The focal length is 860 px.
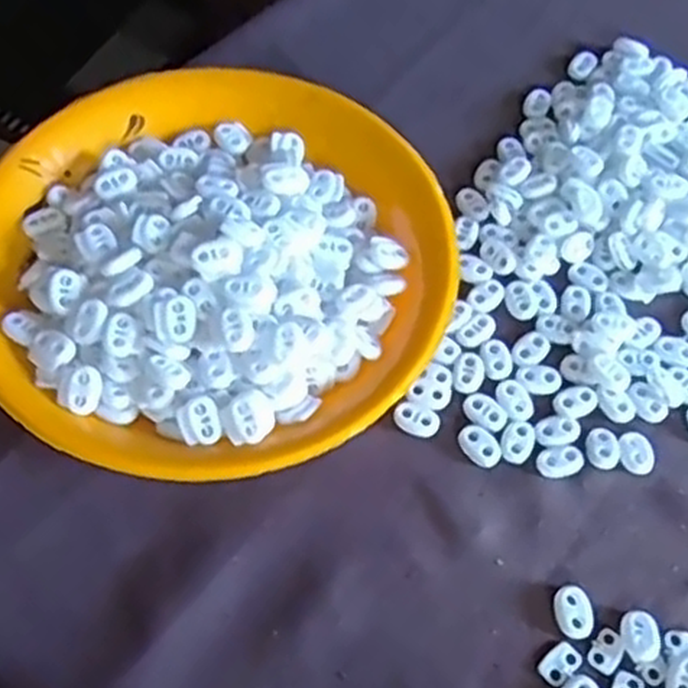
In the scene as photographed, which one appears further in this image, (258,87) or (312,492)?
(258,87)

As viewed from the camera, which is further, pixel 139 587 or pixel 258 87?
pixel 258 87

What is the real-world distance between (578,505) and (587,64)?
0.297m

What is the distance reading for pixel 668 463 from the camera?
16.63 inches

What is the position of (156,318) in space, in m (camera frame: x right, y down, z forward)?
(-0.087, -0.012, 0.400)

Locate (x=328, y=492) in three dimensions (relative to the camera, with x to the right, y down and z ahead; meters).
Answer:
(-0.007, 0.071, 0.409)

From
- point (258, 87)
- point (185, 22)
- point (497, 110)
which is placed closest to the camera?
point (258, 87)

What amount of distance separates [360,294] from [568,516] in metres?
0.146

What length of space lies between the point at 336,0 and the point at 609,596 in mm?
414

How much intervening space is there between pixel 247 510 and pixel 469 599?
0.357 feet

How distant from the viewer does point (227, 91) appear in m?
0.495

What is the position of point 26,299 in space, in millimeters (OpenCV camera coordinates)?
(-158, -22, 428)

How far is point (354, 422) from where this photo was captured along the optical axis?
387 millimetres

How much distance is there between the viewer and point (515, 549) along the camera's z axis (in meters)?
0.398

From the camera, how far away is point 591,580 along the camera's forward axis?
39.0cm

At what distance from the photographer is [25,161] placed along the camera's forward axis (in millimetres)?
461

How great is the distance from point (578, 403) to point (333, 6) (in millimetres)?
320

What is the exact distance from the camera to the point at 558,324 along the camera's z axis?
458 millimetres

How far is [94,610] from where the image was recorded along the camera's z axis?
0.376m

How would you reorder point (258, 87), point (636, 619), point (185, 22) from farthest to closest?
point (185, 22) → point (258, 87) → point (636, 619)

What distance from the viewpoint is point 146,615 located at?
0.373m

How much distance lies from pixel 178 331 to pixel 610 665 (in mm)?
243

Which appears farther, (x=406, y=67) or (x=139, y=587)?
(x=406, y=67)
